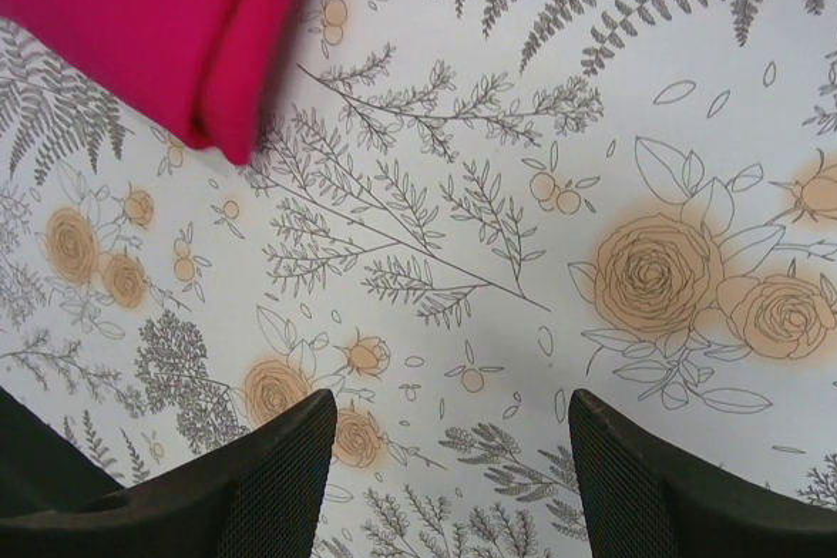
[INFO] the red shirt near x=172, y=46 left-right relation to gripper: Left
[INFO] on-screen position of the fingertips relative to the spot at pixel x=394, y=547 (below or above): Above
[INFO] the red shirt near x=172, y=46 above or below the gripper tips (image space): Above
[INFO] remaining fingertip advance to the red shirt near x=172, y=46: 13.3 cm
